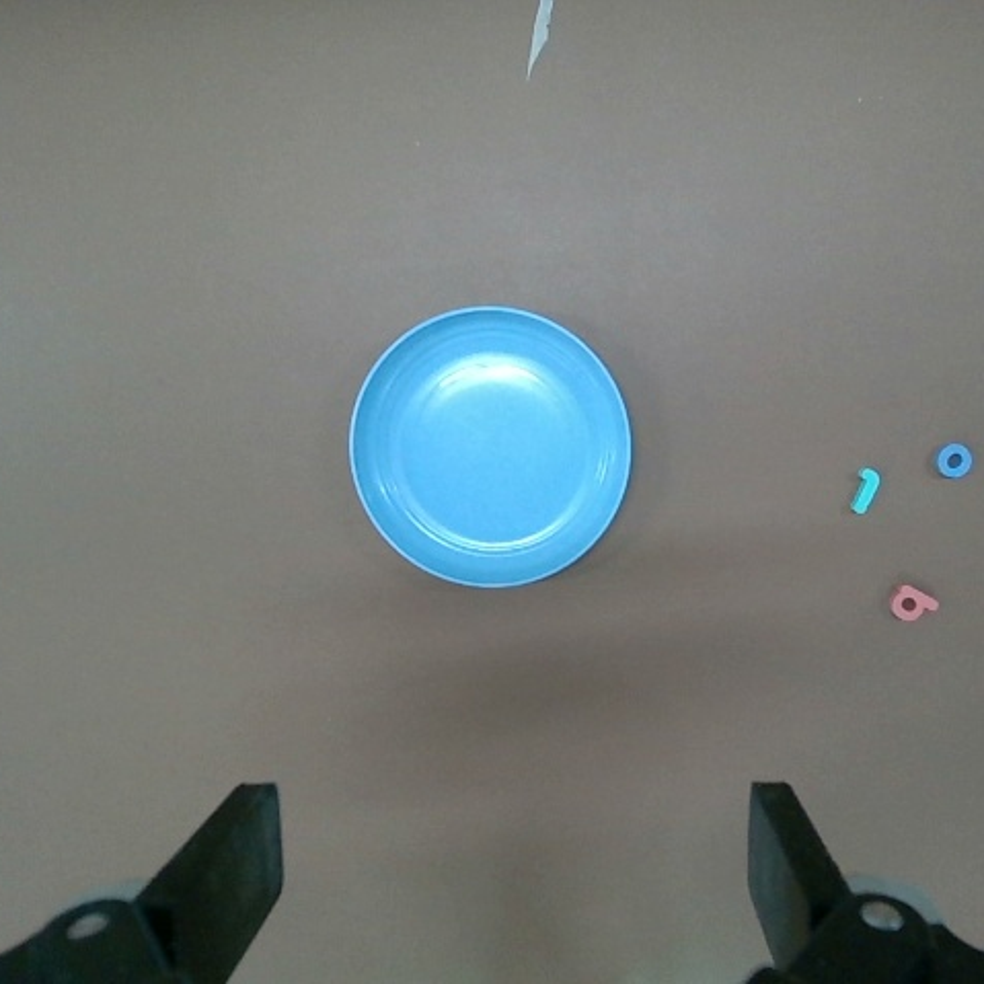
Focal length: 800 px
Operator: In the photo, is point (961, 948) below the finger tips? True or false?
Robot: True
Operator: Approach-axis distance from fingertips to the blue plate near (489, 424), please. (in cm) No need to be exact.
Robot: Approx. 42 cm
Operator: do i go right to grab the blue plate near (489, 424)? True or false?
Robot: False
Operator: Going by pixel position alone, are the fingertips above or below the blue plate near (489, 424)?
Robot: Below
